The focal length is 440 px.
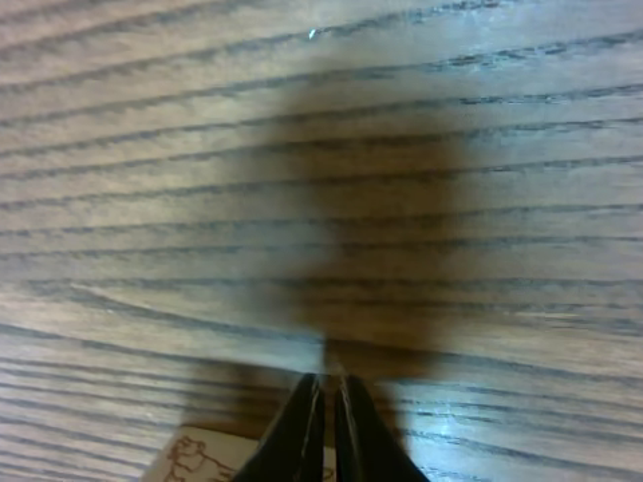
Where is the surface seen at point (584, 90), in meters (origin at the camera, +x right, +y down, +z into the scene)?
(0.052, -0.029, 0.083)

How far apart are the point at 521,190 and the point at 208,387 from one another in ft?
0.293

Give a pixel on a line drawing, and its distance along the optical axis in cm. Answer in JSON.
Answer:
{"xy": [200, 461], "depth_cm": 10.7}

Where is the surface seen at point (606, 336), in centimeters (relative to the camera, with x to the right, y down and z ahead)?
(6.2, 2.1, 9.3)

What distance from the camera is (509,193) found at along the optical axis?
90 mm

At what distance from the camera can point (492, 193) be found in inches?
3.57

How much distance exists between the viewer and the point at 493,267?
9.4 centimetres

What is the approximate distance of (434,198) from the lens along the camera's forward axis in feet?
0.305

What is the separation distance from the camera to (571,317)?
0.093m

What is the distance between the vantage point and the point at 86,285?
114 millimetres

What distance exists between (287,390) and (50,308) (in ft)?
0.222

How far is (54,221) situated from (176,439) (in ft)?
0.211

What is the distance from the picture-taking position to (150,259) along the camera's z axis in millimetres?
108

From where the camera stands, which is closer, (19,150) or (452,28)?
(452,28)

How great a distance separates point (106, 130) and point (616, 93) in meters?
0.110

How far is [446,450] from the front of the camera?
0.345ft
